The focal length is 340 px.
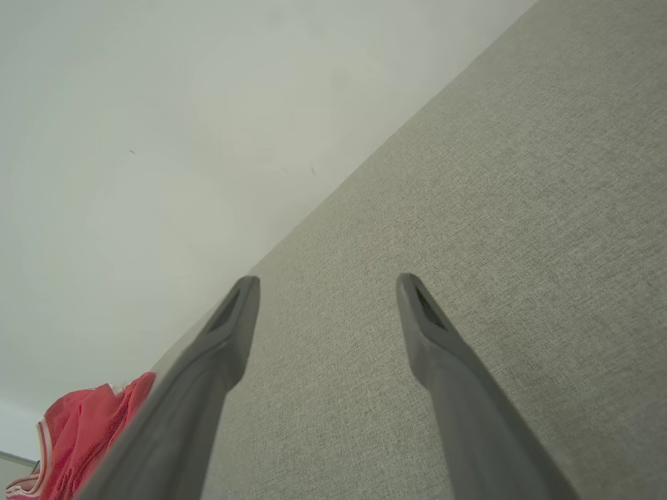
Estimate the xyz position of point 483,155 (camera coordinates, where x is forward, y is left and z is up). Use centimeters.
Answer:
(24.7, -10.8, 6.8)

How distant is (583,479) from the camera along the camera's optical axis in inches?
4.47

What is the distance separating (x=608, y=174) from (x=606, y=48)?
117 millimetres

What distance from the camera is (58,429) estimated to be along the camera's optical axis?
0.476m

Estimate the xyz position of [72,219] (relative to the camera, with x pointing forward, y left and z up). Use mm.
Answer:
(654, 499, 59)

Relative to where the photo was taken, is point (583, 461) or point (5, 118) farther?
point (5, 118)

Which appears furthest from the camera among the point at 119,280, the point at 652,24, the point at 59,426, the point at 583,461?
the point at 119,280

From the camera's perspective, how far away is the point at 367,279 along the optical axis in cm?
25.9

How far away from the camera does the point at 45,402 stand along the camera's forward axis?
0.953m

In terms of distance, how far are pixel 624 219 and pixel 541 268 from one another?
1.60 inches

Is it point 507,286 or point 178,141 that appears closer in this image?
point 507,286

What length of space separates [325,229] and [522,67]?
0.228 m

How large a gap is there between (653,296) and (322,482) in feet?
0.620

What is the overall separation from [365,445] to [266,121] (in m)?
0.520

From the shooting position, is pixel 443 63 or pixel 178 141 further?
pixel 178 141

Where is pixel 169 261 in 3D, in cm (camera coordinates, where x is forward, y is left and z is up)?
(71.2, 34.1, -2.4)

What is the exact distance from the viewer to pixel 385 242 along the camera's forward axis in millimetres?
270

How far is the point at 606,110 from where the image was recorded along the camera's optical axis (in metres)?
0.191

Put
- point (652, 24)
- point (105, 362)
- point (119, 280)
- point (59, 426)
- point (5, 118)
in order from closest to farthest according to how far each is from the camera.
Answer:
point (652, 24) < point (59, 426) < point (5, 118) < point (119, 280) < point (105, 362)

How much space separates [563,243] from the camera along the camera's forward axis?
166 mm

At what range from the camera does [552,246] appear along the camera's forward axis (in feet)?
0.553

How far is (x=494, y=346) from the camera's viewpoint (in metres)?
0.162

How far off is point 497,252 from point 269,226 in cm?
53.3
